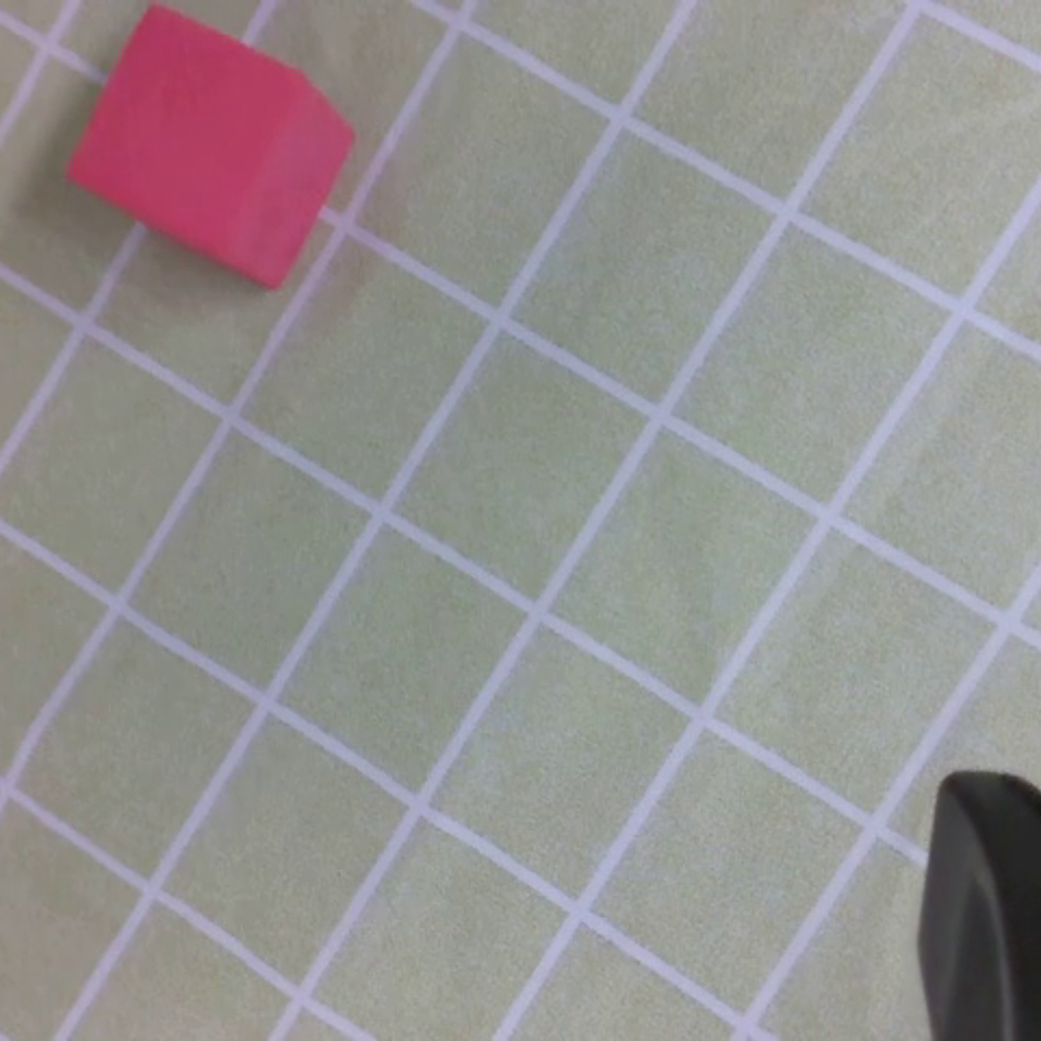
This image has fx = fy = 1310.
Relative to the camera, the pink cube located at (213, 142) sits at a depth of 24 centimeters.
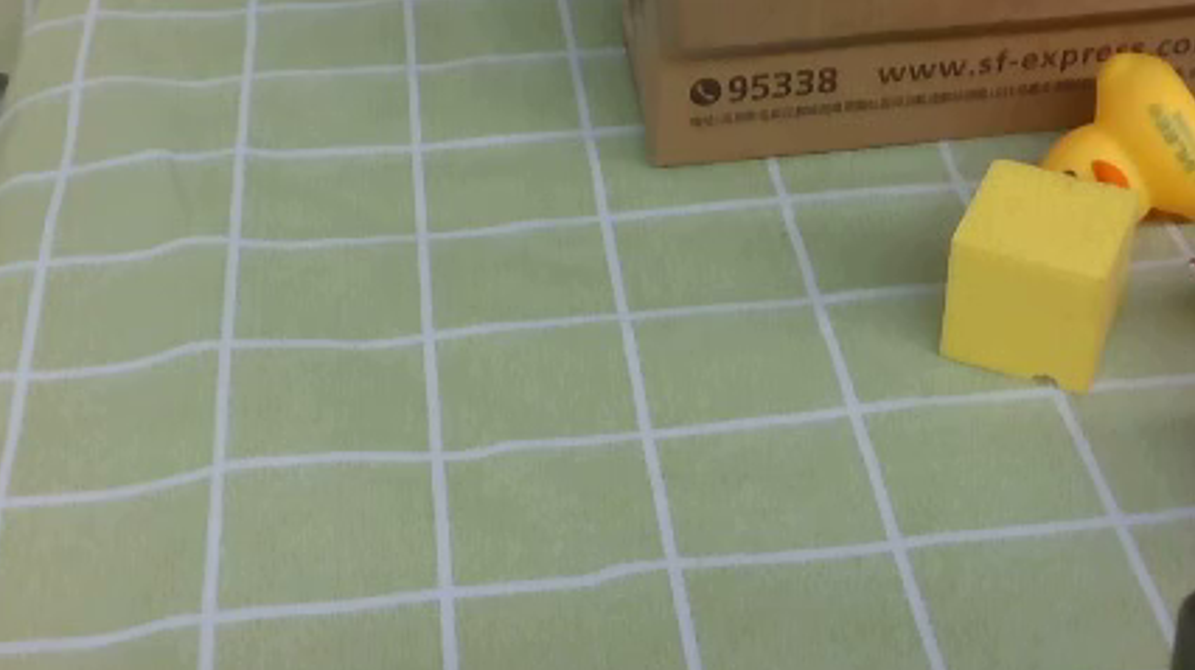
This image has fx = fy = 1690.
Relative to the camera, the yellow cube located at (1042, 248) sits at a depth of 37 centimeters.
